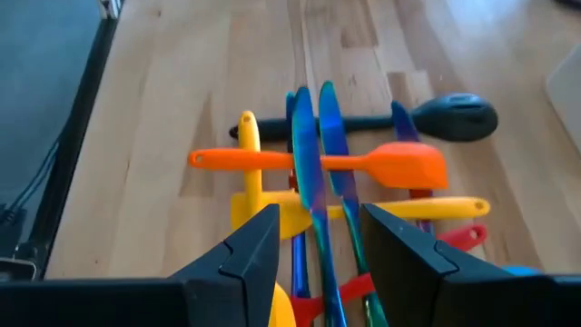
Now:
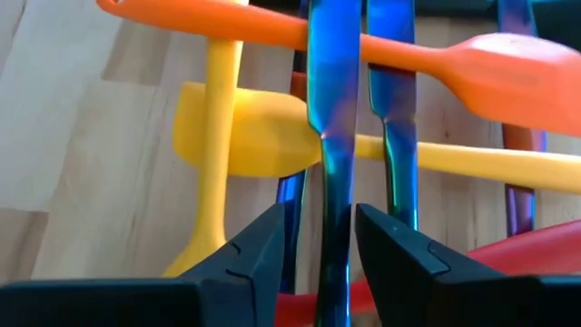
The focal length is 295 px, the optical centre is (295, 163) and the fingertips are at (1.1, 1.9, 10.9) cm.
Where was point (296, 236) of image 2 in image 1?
[306, 268]
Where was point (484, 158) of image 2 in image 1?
[399, 206]
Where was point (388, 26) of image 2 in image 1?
[334, 149]
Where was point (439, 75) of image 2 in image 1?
[365, 169]
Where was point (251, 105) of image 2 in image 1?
[271, 200]
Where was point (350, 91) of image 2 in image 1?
[320, 184]
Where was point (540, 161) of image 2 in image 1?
[431, 202]
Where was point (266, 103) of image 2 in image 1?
[278, 197]
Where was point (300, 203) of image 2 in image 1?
[305, 251]
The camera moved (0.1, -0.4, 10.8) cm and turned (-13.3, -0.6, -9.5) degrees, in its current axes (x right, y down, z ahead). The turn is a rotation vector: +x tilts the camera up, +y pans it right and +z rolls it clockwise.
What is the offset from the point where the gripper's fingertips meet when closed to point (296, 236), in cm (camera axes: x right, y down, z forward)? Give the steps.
Match in image 1: (306, 268)
Lens distortion: small
With the camera's turn undone = (306, 268) rotated by (13.3, 0.6, 9.5) degrees = (297, 196)
Shift in y = 196 - 236 = -40 px
Pixels from centre = 196 - 163 = 33 px
Depth = (focal length * move down - pixels from centre * move ahead) / shift = (295 * (-0.4) - 33 * 10.8) / (-40) = (-118 - 356.4) / (-40) = -474.4 / (-40) = 11.9 cm
Right of the camera = (x - centre x) * depth / focal length = (296 - 295) * 11.9 / 295 = 0.0 cm
Down from the camera = (y - centre y) * depth / focal length = (236 - 163) * 11.9 / 295 = 2.9 cm
Offset = (right, down, depth) - fingertips = (0.0, 2.9, 11.9) - (1.1, 1.9, 10.9) = (-1.1, 1.0, 1.0) cm
Between the fingers? maybe
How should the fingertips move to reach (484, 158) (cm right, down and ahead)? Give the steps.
Match in image 1: (399, 206)
Lens distortion: small
With the camera's turn undone = (399, 206) rotated by (13.3, 0.6, 9.5) degrees = (398, 154)
Shift in x = 398 - 484 = -86 px
Pixels from centre = 398 - 295 = 103 px
Depth = (focal length * move right - pixels from centre * move ahead) / shift = (295 * 0.1 - 103 * 10.8) / (-86) = (29.5 - 1112.4) / (-86) = -1082.9 / (-86) = 12.6 cm
Right of the camera = (x - centre x) * depth / focal length = (484 - 295) * 12.6 / 295 = 8.1 cm
Down from the camera = (y - centre y) * depth / focal length = (158 - 163) * 12.6 / 295 = -0.2 cm
Offset = (right, down, depth) - fingertips = (8.1, -0.2, 12.6) - (1.1, 1.9, 10.9) = (7.0, -2.1, 1.7) cm
Between the fingers? no
